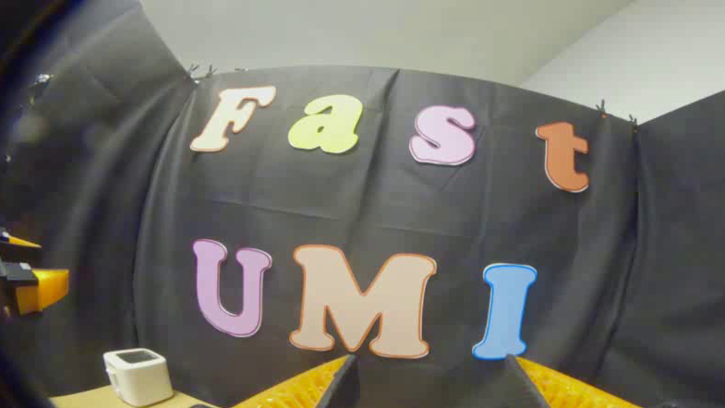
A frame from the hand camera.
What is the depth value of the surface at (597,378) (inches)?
~20.8 inches
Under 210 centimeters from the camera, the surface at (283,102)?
yes
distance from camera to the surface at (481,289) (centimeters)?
~70.3 centimeters
